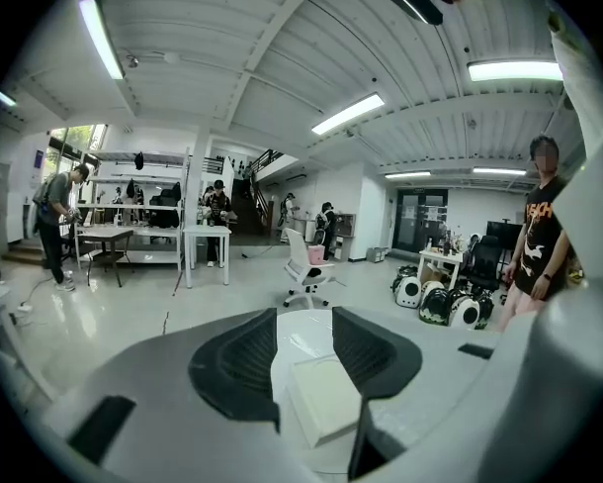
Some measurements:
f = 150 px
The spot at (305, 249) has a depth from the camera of 141 centimetres.
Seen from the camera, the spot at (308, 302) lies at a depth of 167 centimetres.
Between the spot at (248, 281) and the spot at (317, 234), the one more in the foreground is the spot at (248, 281).
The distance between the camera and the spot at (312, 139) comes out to 302 centimetres.
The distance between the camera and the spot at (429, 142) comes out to 212 centimetres.
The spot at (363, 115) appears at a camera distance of 195 centimetres.
